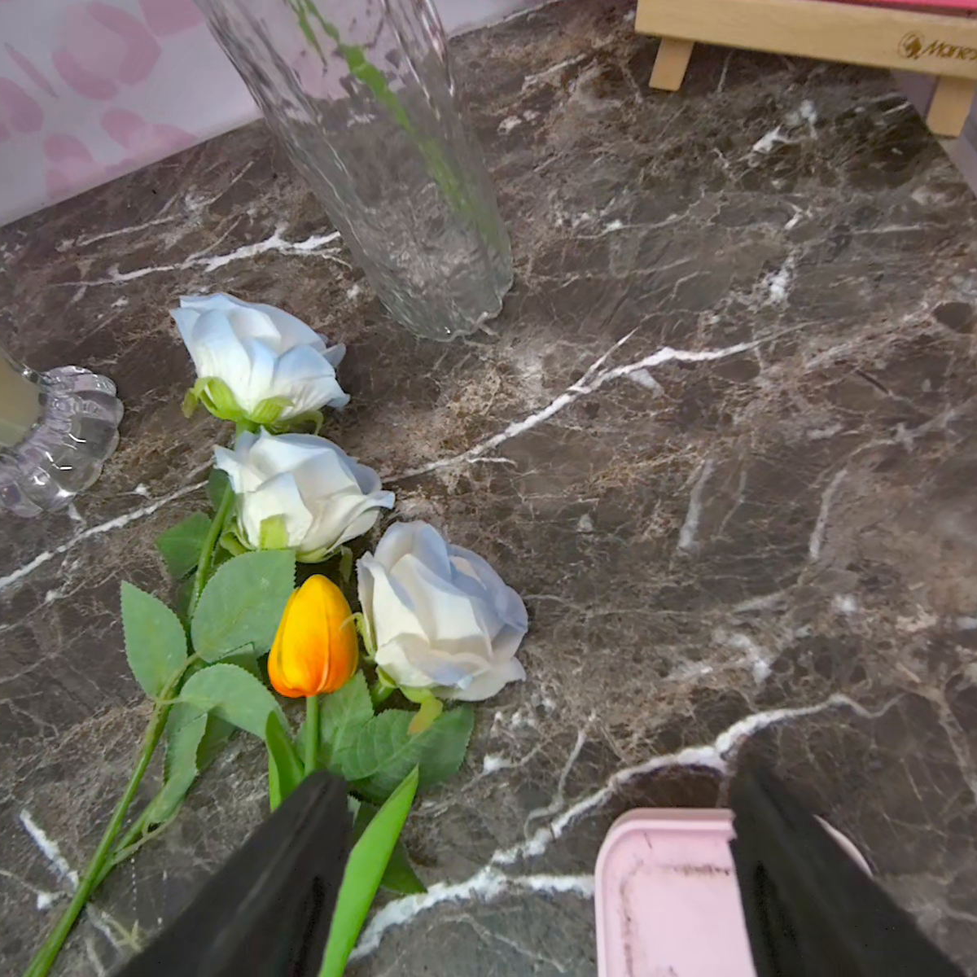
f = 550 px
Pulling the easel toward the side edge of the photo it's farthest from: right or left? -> Left
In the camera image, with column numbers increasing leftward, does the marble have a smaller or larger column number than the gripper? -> Smaller
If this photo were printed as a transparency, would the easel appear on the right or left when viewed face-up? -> Right
